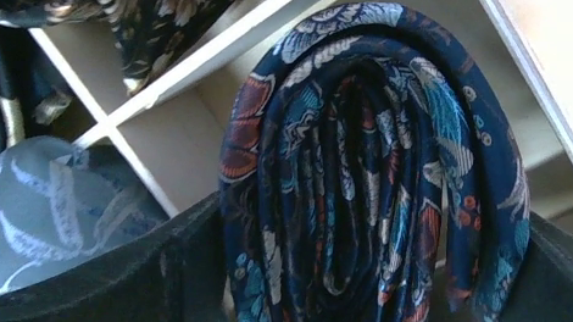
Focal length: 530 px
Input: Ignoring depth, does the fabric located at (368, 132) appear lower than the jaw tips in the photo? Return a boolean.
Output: false
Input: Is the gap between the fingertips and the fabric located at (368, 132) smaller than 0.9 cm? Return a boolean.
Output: false
